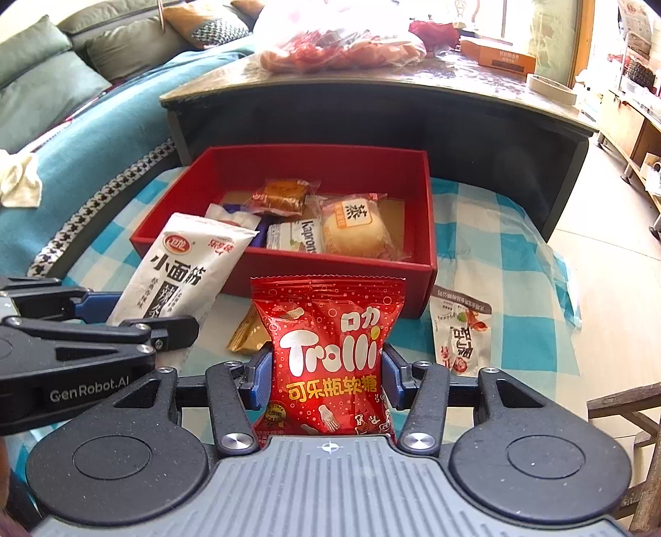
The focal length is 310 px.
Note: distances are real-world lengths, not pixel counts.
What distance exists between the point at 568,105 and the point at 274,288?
0.47m

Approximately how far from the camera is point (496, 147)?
0.33 m

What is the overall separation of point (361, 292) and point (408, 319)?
0.14 m

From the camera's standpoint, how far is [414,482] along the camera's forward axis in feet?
0.15

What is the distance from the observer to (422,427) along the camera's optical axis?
62 millimetres

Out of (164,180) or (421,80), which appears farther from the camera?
(164,180)

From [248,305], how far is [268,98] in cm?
26.6

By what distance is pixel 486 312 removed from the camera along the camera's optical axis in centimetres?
25.4

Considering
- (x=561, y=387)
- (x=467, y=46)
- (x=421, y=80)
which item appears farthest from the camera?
(x=467, y=46)

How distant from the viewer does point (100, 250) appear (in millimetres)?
346

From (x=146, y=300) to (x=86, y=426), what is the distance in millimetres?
125

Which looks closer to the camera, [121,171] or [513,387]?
[513,387]

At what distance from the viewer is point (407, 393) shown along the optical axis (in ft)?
0.30

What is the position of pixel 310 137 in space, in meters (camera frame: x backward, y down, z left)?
(-0.388, -0.193, 0.026)

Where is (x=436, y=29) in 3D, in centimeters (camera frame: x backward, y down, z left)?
(-40.0, -45.5, -19.5)

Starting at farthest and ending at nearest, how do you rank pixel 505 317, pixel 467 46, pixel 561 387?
pixel 467 46 → pixel 505 317 → pixel 561 387

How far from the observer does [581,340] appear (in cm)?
48.7

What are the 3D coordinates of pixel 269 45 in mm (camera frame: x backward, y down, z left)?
(-329, -322, 82)

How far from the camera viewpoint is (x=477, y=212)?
1.077 ft

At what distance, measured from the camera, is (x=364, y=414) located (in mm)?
119

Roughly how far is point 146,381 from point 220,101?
1.331 feet

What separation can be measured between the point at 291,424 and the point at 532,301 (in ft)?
0.83

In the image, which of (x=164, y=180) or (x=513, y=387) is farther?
(x=164, y=180)
